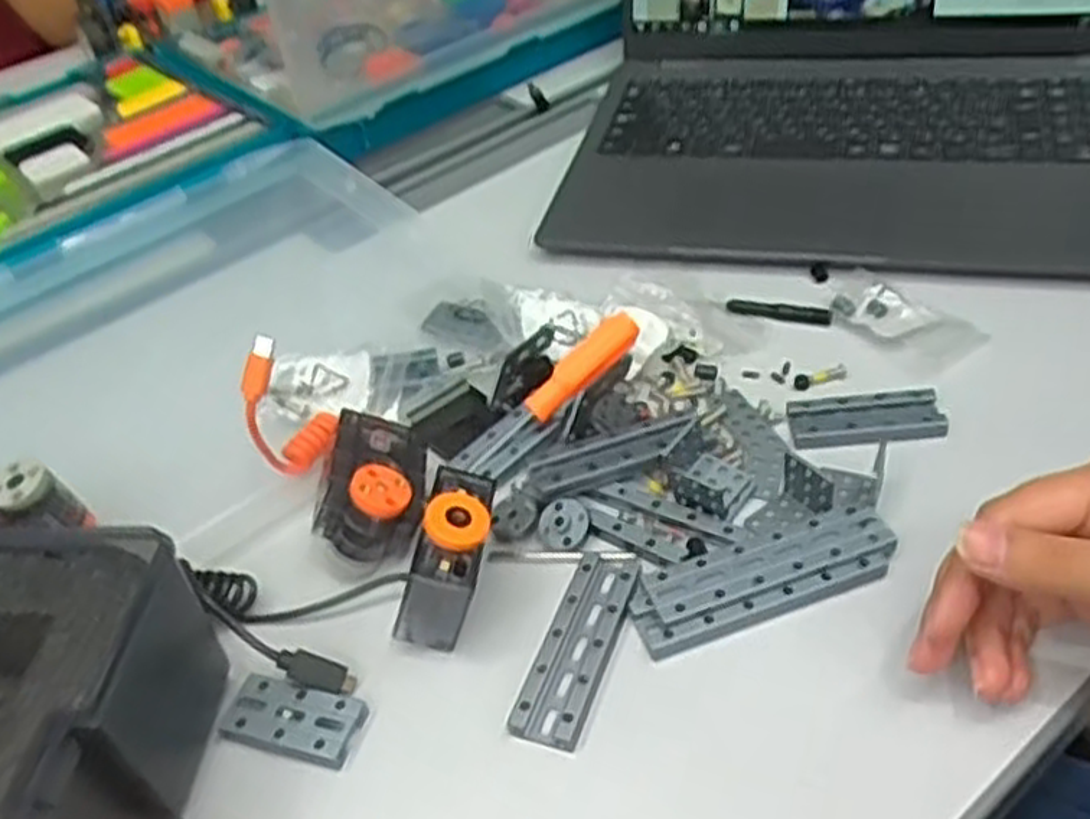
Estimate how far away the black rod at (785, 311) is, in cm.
50.7
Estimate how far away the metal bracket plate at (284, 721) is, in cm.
36.4
